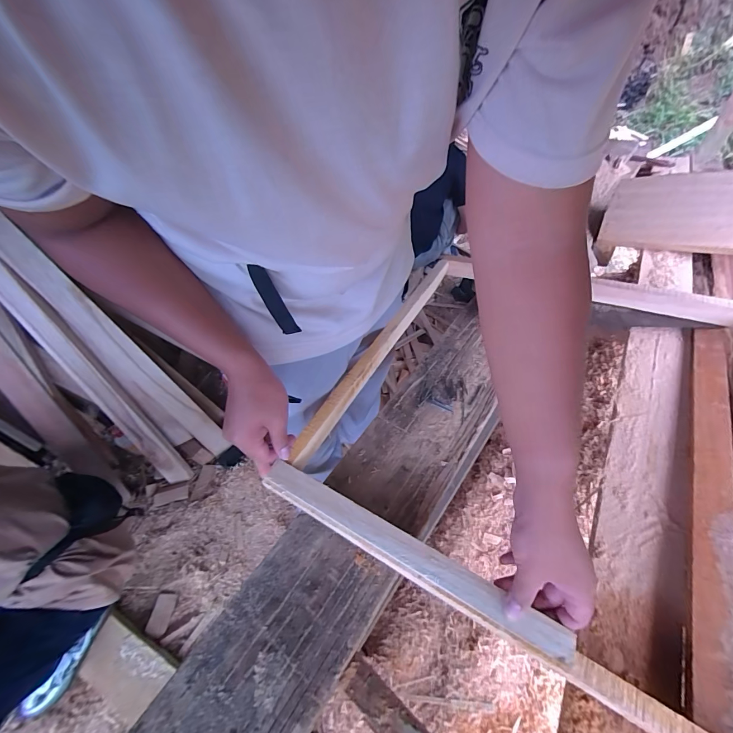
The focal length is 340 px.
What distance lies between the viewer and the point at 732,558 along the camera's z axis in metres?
0.380

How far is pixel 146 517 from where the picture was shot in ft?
3.617

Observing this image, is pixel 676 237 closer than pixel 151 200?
No

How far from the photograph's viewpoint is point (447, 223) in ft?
5.433

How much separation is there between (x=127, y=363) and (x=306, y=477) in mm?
908

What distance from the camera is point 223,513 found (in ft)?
3.642

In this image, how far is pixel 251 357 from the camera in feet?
1.371

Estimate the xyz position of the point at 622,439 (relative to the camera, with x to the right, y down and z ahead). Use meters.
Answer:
(0.384, 0.110, 0.513)

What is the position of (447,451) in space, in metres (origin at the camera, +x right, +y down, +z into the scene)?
(0.125, 0.131, 0.528)

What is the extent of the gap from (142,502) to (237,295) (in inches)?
41.25

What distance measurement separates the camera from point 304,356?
494 mm

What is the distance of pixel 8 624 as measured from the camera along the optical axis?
665mm

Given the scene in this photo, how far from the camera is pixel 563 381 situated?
29.2 centimetres

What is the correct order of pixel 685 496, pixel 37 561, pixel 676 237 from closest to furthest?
pixel 685 496 < pixel 37 561 < pixel 676 237

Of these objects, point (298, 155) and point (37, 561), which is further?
point (37, 561)

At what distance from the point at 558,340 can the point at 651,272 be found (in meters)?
0.667

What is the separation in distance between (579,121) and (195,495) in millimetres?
1312

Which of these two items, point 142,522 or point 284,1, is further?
point 142,522

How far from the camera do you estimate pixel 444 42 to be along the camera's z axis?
0.206 m

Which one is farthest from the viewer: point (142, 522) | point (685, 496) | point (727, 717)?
point (142, 522)

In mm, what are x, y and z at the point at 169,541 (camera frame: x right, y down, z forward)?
(-617, 547, 1067)

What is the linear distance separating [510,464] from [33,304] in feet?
4.528

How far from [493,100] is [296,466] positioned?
46.6 cm
